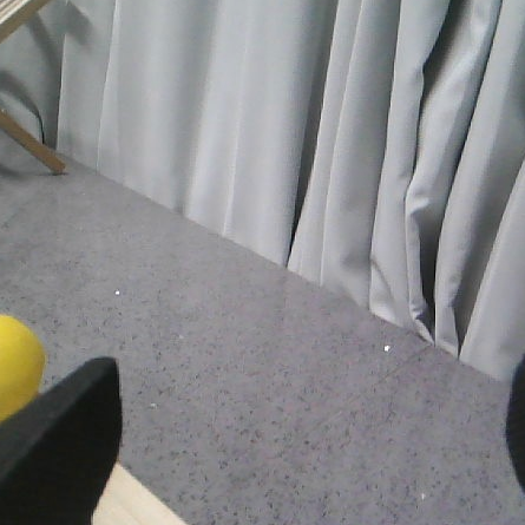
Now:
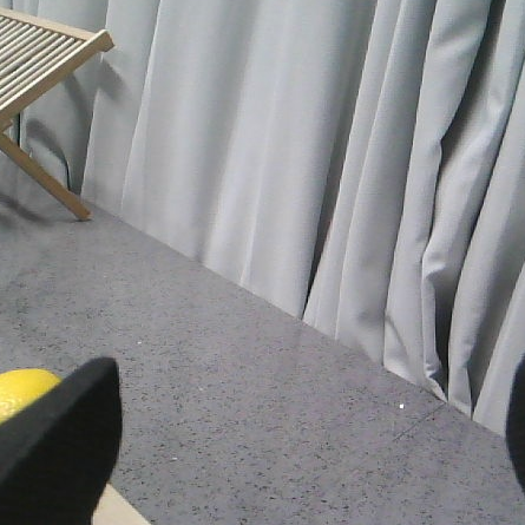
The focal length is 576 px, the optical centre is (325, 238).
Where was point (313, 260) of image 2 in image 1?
[296, 204]
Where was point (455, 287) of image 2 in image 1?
[440, 224]
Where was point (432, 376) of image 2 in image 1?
[418, 318]
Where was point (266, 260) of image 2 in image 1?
[247, 206]
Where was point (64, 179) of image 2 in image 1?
[38, 134]
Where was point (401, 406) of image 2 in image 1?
[387, 348]
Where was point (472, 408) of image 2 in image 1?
[459, 348]
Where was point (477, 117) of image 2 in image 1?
[460, 41]
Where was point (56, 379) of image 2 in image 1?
[16, 327]
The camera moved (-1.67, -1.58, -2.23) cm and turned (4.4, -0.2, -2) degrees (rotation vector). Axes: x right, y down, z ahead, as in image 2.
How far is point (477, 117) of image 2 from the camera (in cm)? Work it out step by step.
Match in image 1: (460, 41)
Lens distortion: small
Without the rotation = (460, 41) rotated by (-4.4, 0.2, 2) degrees = (465, 94)
Disparity in y = 94 - 117 = -23 px
Pixels from centre = 94 - 238 = -144 px
Depth = (focal length * move down - pixels from centre * move ahead) / disparity = (576 * (-1.58) - (-144) * (-2.23)) / (-23) = (-910.08 - 321.12) / (-23) = -1231.2 / (-23) = 53.5 cm
